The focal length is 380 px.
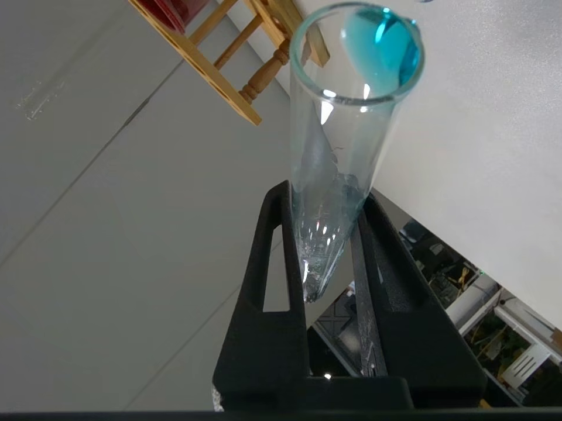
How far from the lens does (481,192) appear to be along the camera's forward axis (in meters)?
0.30

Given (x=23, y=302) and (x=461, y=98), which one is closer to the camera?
(x=461, y=98)

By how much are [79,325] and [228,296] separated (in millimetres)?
279

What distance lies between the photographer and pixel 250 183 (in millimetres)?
681

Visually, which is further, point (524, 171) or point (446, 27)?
point (524, 171)

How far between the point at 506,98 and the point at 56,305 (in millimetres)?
643

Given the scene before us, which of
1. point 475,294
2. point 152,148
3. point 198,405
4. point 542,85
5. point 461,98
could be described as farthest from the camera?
point 475,294

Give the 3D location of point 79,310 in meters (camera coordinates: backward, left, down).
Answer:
(-0.615, 0.323, 0.161)

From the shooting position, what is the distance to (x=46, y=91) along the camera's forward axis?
0.43 meters

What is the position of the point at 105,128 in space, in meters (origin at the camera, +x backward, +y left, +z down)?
(-0.493, 0.226, -0.106)

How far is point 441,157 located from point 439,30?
0.15 metres

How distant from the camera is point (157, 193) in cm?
58.5

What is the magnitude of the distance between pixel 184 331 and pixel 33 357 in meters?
0.26

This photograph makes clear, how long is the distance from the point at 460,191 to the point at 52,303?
58.9 centimetres

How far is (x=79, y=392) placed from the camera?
2.310 feet

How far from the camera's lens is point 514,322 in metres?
2.67

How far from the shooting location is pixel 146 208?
23.10 inches

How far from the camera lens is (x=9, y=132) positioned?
438 mm

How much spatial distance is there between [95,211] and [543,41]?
0.55 metres

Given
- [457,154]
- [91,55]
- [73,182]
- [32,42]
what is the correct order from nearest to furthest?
[457,154] < [32,42] < [91,55] < [73,182]

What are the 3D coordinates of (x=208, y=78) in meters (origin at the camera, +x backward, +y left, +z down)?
(-0.296, 0.056, -0.103)

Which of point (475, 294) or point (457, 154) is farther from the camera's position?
point (475, 294)

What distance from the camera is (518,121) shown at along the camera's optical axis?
0.620ft
